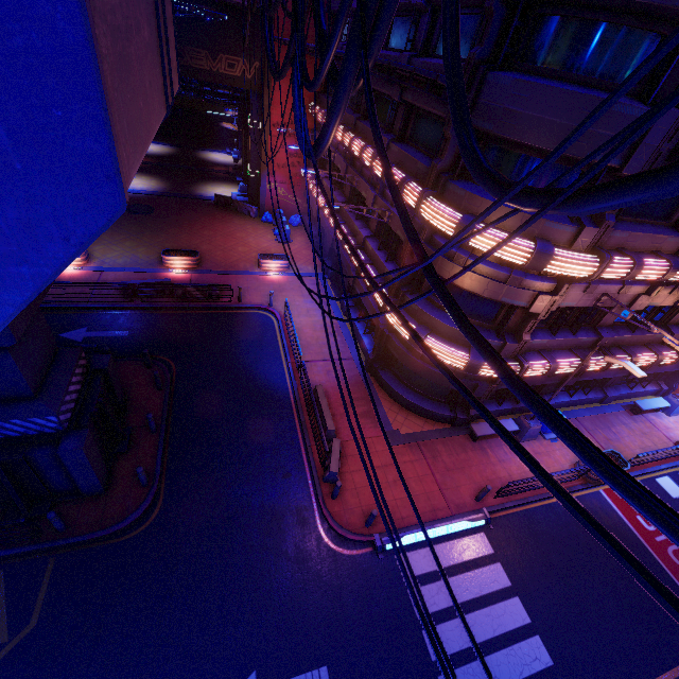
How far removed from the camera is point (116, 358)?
52.9ft

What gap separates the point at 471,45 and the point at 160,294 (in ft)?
58.7

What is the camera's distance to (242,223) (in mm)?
29516

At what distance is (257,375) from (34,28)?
14841 millimetres

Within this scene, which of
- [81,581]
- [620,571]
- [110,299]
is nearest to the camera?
[81,581]

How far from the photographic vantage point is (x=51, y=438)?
988 centimetres

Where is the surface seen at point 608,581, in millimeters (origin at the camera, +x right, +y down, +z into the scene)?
(9964, 8982, 12578)

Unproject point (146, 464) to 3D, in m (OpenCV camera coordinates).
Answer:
(-7.07, 4.58, 12.46)

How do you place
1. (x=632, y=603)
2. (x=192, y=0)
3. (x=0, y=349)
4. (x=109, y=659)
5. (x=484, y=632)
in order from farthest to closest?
(x=192, y=0) > (x=632, y=603) > (x=484, y=632) > (x=109, y=659) > (x=0, y=349)

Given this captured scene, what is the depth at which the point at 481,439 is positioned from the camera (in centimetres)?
1630

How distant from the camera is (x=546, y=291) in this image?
12000mm

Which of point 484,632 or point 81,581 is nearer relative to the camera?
point 81,581

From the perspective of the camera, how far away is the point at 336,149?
75.6 feet

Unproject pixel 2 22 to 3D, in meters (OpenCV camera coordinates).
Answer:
(-2.80, -2.63, 2.82)

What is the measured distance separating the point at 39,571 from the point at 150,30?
13.8 meters

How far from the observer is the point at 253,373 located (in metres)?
17.0

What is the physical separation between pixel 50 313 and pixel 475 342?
873 inches

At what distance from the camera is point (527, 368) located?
13398 mm

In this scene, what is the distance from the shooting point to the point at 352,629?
33.2ft

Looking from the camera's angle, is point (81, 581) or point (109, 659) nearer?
point (109, 659)

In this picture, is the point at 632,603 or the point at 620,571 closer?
the point at 632,603

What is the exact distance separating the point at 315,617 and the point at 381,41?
43.5 ft

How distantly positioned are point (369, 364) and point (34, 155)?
51.1 feet
